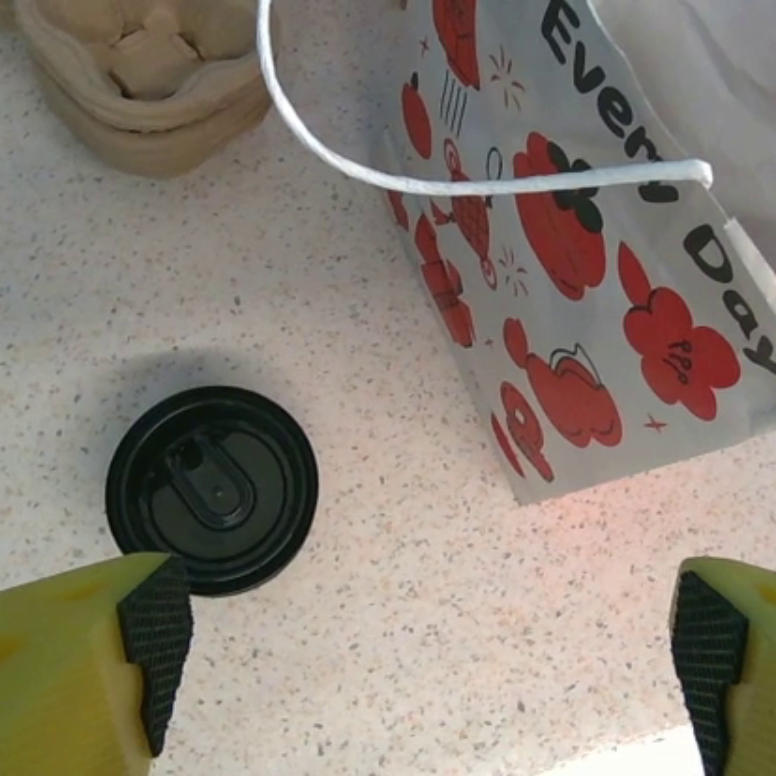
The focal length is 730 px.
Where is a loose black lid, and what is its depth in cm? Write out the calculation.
Location: (212, 488)
Opposite edges: (128, 433), (304, 541)
Span in pixels = √((304 - 128)² + (541 - 433)²) = 206 px
Real span ≈ 8.9 cm
Distance from the camera = focal length · real span / span in pixels = 730 · 8.9 / 206 = 31.5 cm
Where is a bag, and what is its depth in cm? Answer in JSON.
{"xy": [604, 235], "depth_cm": 21.5}
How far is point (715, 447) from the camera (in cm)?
21.0
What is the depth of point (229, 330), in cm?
39.5
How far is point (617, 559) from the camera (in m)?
0.395
